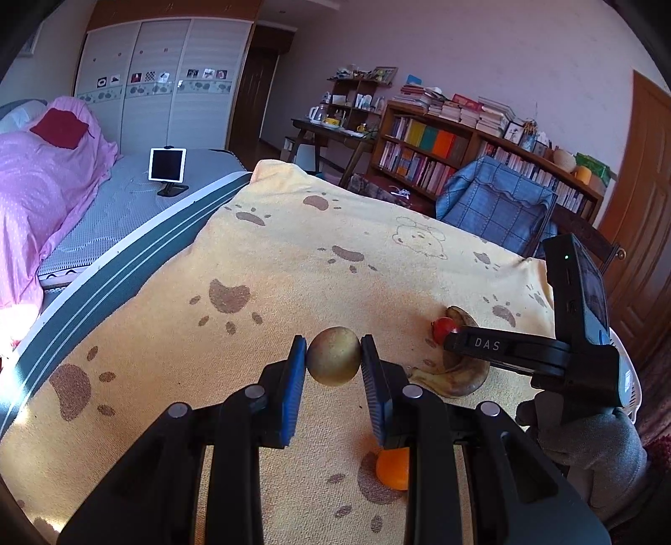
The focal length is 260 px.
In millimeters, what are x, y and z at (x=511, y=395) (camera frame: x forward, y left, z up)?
(210, -193, -129)

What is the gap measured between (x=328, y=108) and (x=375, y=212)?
2.679 m

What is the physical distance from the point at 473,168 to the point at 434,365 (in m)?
1.252

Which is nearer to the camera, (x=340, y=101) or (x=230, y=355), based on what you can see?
(x=230, y=355)

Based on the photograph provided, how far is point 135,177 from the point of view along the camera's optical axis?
1174mm

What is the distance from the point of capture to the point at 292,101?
3518mm

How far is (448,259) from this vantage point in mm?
396

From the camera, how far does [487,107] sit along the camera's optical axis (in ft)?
3.407

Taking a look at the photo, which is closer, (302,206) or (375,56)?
(302,206)

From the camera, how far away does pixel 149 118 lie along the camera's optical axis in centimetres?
219.3

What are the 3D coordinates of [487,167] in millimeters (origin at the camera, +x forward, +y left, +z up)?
(1040, -771, 548)

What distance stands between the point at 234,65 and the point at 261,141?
86.36 inches

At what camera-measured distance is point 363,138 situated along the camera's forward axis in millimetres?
1810

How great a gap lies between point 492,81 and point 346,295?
1.900 meters

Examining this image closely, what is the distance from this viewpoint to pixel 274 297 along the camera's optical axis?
243 mm

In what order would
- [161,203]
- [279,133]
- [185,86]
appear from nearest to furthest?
[161,203] → [185,86] → [279,133]

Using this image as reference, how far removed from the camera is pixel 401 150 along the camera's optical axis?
1745mm

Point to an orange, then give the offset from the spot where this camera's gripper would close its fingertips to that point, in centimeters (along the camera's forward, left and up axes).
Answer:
(393, 468), offset (-1.0, -3.6, -8.1)
